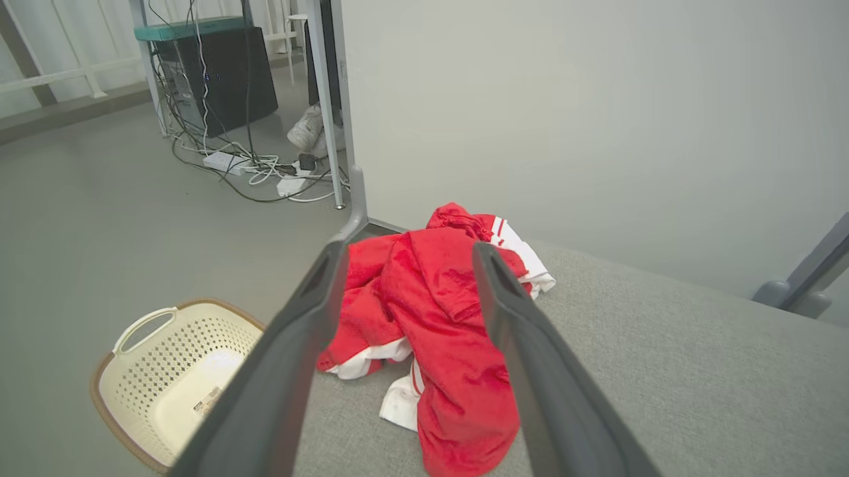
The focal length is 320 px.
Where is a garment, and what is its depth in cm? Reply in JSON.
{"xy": [451, 331], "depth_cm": 26.0}
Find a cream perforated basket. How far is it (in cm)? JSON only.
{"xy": [99, 391], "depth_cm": 49.1}
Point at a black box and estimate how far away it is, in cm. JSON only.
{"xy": [219, 73], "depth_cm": 169.2}
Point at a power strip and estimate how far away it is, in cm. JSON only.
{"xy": [290, 187], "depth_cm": 130.4}
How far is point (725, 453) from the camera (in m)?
0.241
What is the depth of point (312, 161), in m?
1.405
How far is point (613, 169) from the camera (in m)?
0.629
